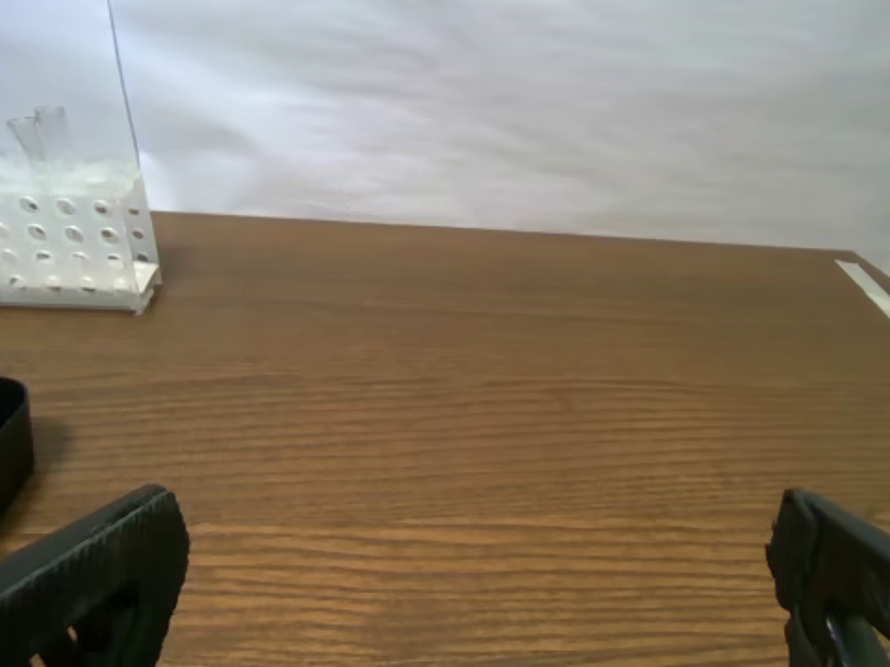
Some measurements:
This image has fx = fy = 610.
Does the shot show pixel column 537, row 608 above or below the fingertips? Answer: below
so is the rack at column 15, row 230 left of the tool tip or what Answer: yes
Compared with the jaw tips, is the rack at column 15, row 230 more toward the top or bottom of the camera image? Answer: top
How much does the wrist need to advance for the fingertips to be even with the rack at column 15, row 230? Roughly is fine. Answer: 30 centimetres
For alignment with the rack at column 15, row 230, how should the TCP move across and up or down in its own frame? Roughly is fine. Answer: 30 centimetres left; 5 centimetres down
